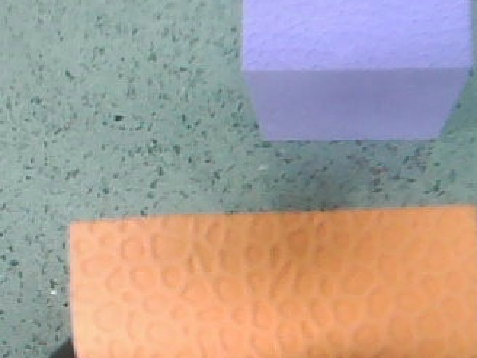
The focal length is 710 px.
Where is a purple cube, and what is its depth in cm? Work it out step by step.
Pixel: (358, 29)
Opposite edges: (245, 19), (470, 19)
Span in pixels = 470 - 245 = 225 px
Physical span ~ 5.8 cm
Depth = focal length * physical span / span in pixels = 710 * 5.8 / 225 = 18.3 cm
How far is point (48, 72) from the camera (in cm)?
25.5
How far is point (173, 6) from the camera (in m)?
0.257
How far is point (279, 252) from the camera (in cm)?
10.3
